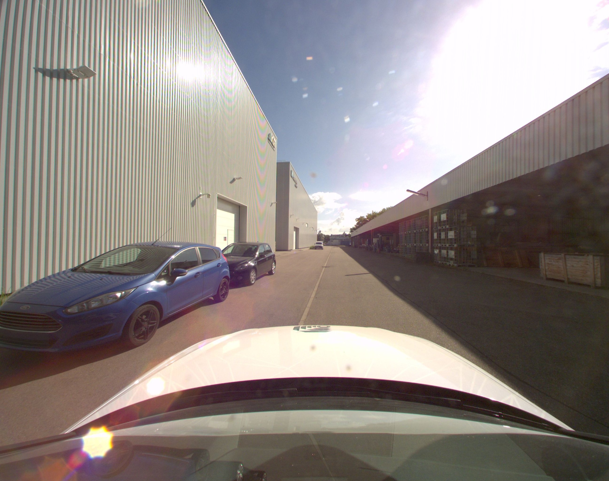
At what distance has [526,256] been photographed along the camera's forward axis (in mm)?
12630

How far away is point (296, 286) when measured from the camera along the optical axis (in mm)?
8181

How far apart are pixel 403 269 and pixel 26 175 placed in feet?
45.6

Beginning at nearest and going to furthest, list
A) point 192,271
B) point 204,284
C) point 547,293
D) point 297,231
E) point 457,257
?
point 192,271
point 204,284
point 547,293
point 457,257
point 297,231

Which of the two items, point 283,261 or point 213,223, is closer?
point 213,223

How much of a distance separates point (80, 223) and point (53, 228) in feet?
2.29

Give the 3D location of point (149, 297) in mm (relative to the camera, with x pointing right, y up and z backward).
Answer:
(-2346, -849, -3354)

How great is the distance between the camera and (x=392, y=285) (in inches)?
310

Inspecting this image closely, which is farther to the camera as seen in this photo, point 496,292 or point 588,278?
point 588,278

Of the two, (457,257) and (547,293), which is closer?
(547,293)

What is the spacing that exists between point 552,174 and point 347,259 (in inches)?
530

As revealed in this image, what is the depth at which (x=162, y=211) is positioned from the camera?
987cm

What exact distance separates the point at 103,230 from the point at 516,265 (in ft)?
62.0

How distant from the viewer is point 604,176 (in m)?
12.2

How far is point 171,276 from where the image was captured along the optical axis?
384 cm

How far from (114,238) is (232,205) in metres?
10.7

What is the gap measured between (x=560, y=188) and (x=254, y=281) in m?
20.1

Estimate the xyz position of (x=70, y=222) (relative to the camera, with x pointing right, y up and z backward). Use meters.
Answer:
(-6.71, 0.47, -6.43)

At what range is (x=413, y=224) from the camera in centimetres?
2053

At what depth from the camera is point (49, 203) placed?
5946 millimetres

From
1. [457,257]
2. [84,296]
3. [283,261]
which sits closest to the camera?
[84,296]

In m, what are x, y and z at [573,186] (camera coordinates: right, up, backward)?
(16.65, 3.25, -14.34)

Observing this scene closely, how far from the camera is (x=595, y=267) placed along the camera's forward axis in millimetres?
6765
